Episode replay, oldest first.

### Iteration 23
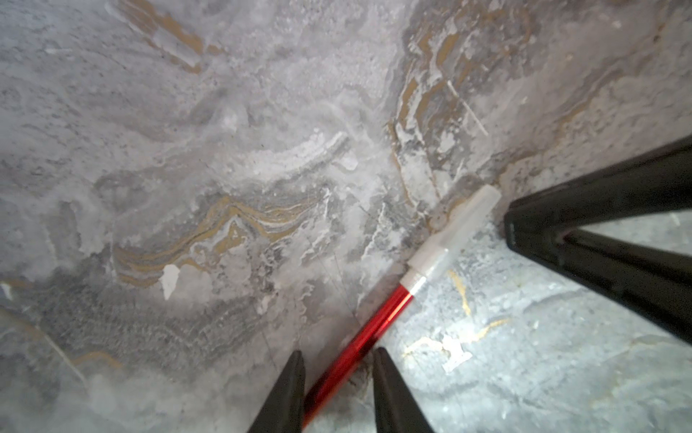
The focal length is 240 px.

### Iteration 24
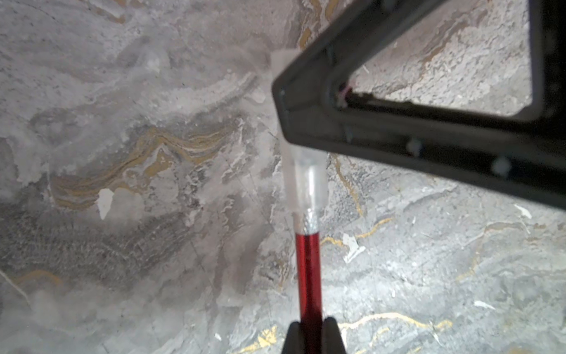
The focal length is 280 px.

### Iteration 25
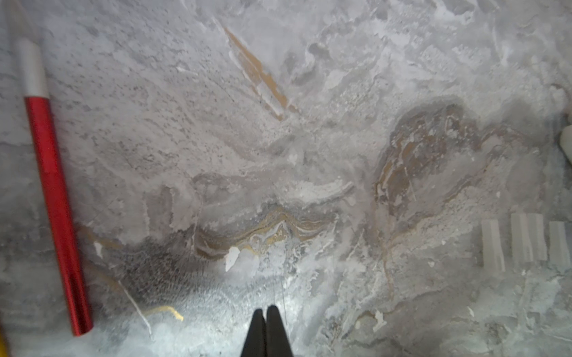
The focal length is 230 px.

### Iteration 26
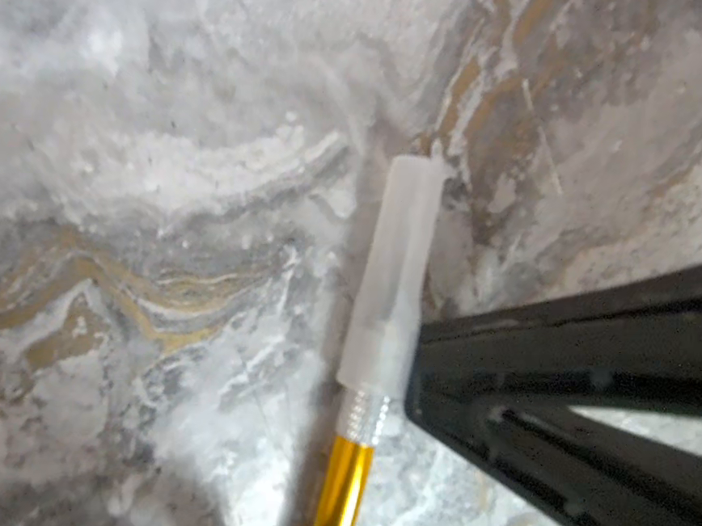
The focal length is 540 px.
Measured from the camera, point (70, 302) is 7.8 cm away.
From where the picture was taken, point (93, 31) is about 7.7 cm away.
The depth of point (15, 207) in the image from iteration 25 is 8.4 cm.
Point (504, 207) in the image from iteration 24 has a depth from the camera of 14.3 cm.
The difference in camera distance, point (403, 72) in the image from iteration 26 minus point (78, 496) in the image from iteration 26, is 3.1 cm.
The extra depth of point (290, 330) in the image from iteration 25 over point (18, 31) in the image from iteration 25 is 5.1 cm.
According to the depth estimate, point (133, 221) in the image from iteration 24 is 13.5 cm from the camera.
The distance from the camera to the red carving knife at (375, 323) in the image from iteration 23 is 9.6 cm.
